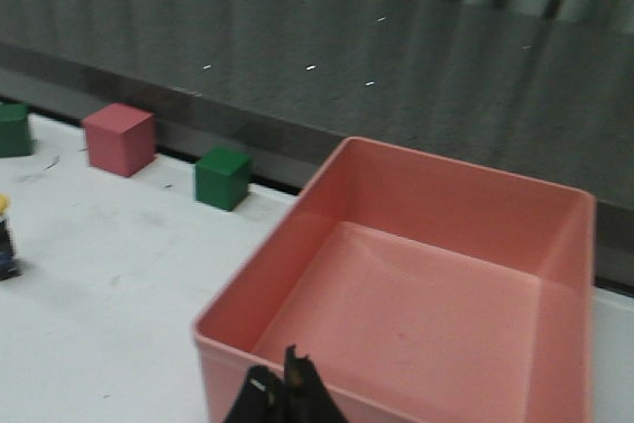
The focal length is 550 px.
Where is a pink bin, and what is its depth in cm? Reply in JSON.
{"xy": [410, 338], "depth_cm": 49.4}
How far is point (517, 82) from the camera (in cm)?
70.6
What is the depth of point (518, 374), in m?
0.47
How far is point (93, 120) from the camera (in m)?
0.66
